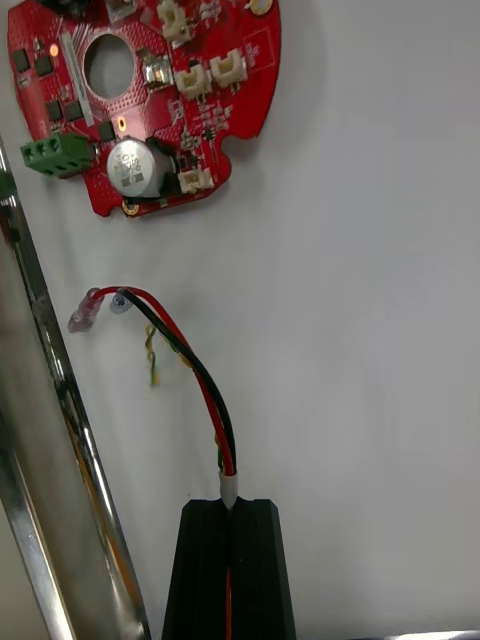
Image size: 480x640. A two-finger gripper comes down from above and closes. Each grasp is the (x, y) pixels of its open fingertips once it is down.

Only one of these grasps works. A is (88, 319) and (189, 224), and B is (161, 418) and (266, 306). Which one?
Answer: B

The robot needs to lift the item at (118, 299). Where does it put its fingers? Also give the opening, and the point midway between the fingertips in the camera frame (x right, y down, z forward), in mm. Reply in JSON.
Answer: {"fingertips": [[105, 252], [276, 430]], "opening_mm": 86, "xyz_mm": [-13, 9, 136]}

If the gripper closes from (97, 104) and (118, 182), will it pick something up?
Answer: No

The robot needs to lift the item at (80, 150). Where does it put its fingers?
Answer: [[48, 107], [82, 206]]

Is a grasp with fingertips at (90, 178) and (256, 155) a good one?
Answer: Yes

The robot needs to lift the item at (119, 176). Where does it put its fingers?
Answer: [[141, 111], [164, 226]]

